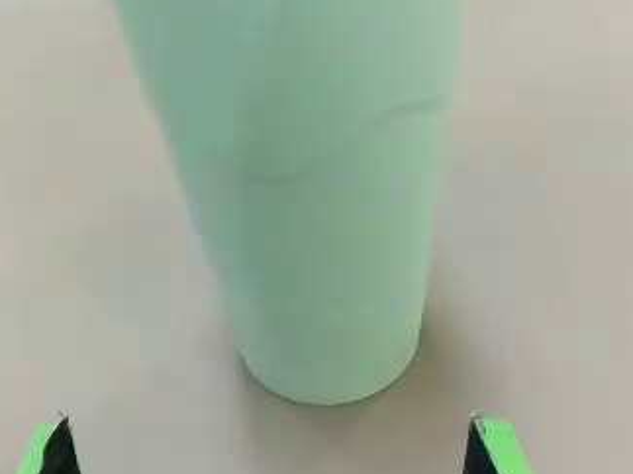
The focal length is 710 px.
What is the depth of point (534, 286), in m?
0.260
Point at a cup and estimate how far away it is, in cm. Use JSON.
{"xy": [294, 126], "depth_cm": 14.9}
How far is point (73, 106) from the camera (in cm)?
40.4
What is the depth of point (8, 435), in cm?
24.1
